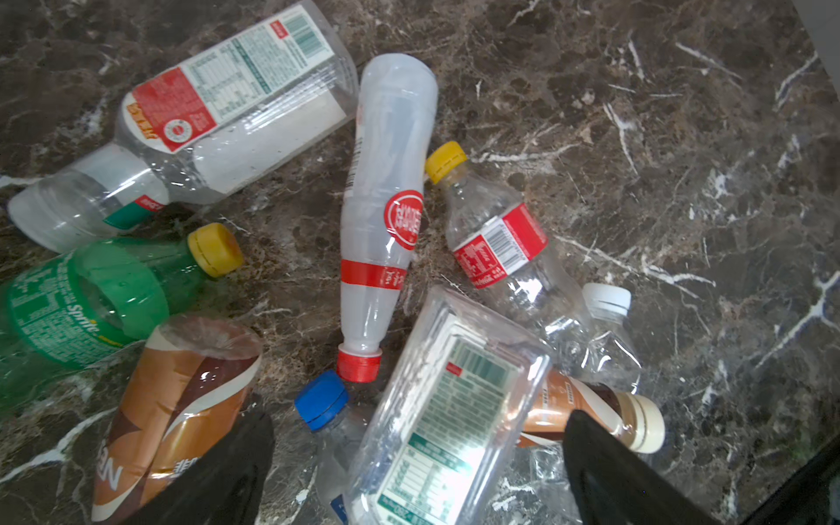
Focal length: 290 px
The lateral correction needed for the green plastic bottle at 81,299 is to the left.
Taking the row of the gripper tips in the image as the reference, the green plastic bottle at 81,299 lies above it.
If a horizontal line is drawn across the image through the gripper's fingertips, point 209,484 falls below it.
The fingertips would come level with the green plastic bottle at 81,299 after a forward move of 6.2 centimeters.
